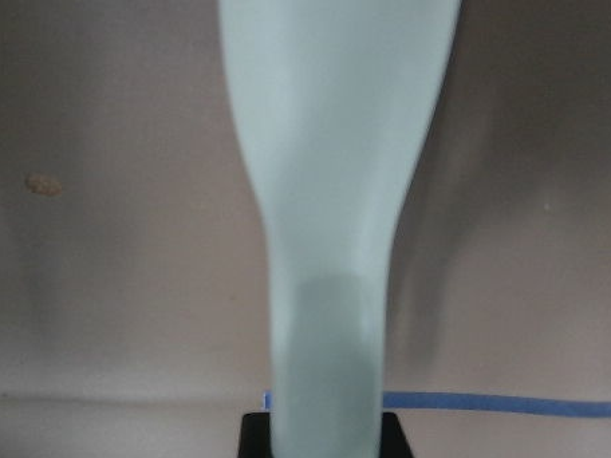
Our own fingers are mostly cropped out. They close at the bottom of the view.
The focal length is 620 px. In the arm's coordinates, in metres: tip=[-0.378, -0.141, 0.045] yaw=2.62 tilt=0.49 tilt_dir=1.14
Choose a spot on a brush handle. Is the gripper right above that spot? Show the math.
Brush handle: pixel (336, 172)
Spot straight below the gripper: (306, 296)
Error right in the picture ≈ 0.001 m
Error up in the picture ≈ 0.076 m
Picture right, in the arm's axes = (cos(yaw), sin(yaw)) = (cos(2.62), sin(2.62)) = (-0.867, 0.498)
Picture up, in the arm's axes = (-sin(yaw), cos(yaw)) = (-0.498, -0.867)
Move = error right × picture right + error up × picture up = 0.001 × (-0.867, 0.498) + 0.076 × (-0.498, -0.867) = (-0.039, -0.065) m
Goal = tip + move = (-0.378, -0.141) + (-0.039, -0.065) = (-0.417, -0.206) m
Length of the move = √((-0.039)² + (-0.065)²) = 0.076 m
Lined up (within 0.02 m)? 0.076 ≥ 0.02, so no
